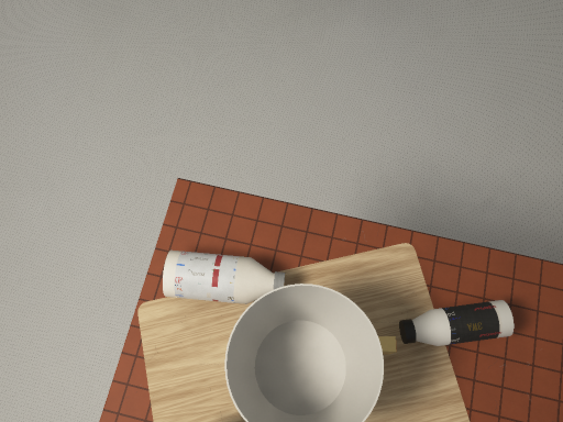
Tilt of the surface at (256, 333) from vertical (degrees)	12
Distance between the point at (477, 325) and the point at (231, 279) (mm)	311
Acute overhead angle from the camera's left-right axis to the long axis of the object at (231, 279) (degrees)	5
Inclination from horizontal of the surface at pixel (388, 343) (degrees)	0
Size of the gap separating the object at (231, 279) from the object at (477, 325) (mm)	154
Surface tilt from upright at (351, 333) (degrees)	11
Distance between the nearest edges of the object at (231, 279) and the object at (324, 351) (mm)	22
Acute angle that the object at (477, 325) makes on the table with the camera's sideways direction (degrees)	8
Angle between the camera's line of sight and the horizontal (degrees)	72
